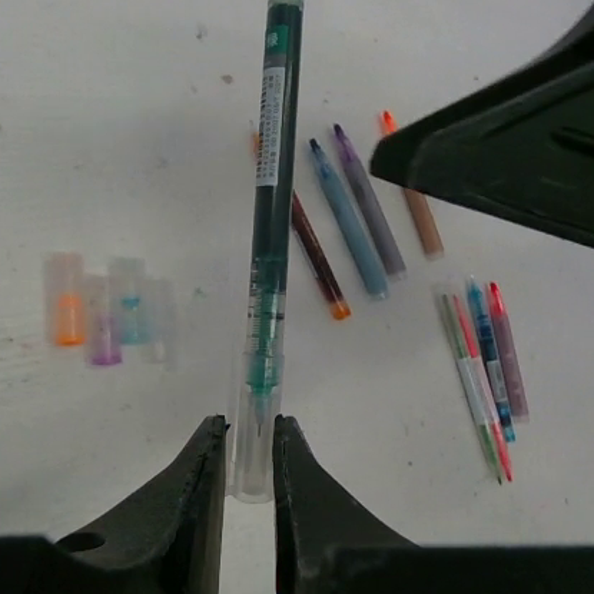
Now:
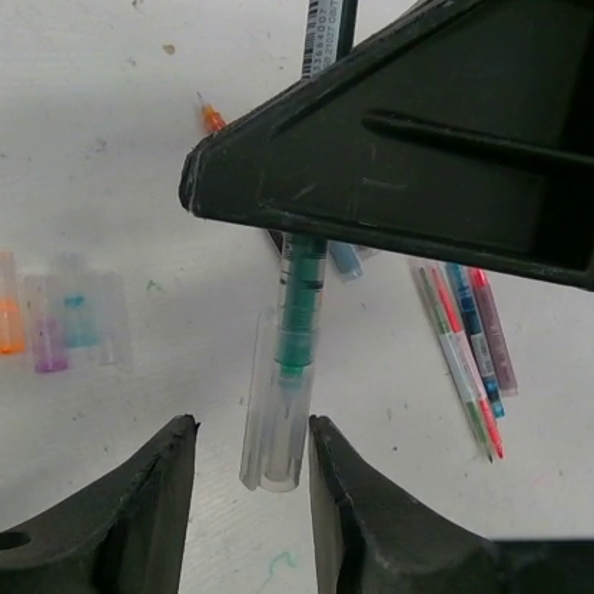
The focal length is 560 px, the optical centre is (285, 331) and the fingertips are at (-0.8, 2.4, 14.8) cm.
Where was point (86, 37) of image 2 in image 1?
[156, 65]
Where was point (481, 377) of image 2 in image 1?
[495, 401]
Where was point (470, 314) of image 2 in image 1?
[487, 341]
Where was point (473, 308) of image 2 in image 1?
[490, 336]
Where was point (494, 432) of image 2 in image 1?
[504, 456]
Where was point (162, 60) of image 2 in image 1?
[220, 89]
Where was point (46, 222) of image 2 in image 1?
[111, 229]
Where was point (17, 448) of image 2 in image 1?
[72, 432]
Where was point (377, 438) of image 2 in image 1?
[393, 452]
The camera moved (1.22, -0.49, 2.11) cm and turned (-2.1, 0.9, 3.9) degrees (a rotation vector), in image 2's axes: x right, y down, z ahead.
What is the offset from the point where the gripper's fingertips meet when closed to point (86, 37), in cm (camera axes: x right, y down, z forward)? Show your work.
Same point in image 1: (156, 65)
Lens distortion: small
Without the rotation = (156, 65) rotated by (2.1, -0.9, -3.9) degrees = (125, 48)
Shift in x = 125 - 86 = 39 px
Pixels from centre = 125 - 285 = -160 px
Depth = (focal length * move right - pixels from centre * move ahead) / shift = (560 * 1.22 - (-160) * 2.11) / 39 = (683.2 - (-337.6)) / 39 = 1020.8 / 39 = 26.2 cm
Right of the camera: about -9.4 cm
Down from the camera: about -13.9 cm
Offset = (right, down, depth) - fingertips = (-9.4, -13.9, 26.2) - (-0.8, 2.4, 14.8) = (-8.6, -16.3, 11.4) cm
Between the fingers? no
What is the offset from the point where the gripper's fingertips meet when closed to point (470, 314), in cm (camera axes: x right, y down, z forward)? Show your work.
Same point in image 1: (487, 341)
Lens distortion: small
Without the rotation = (487, 341) rotated by (2.1, -0.9, -3.9) degrees = (477, 307)
Shift in x = 477 - 470 = 7 px, too small to triangulate
Estimated depth: about 37.7 cm
Right of the camera = (x - centre x) * depth / focal length = (470 - 285) * 37.7 / 560 = 12.5 cm
Down from the camera = (y - centre y) * depth / focal length = (314 - 331) * 37.7 / 560 = -1.1 cm
Offset = (right, down, depth) - fingertips = (12.5, -1.1, 37.7) - (-0.8, 2.4, 14.8) = (13.3, -3.5, 22.9) cm
Between the fingers? no
